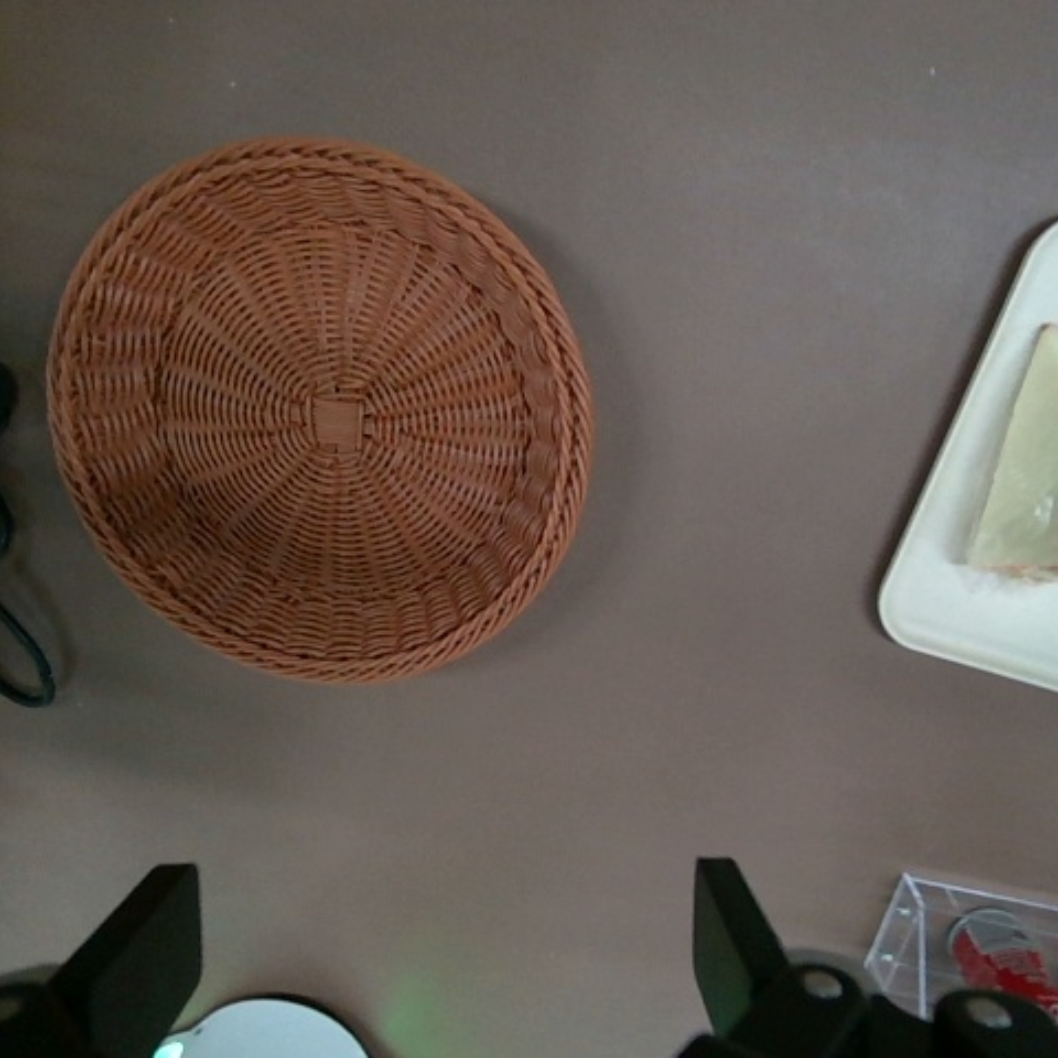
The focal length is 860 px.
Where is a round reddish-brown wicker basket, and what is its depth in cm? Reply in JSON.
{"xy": [322, 408], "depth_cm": 49.5}
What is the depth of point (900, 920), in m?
0.604
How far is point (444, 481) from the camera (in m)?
0.507
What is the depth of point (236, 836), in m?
0.602
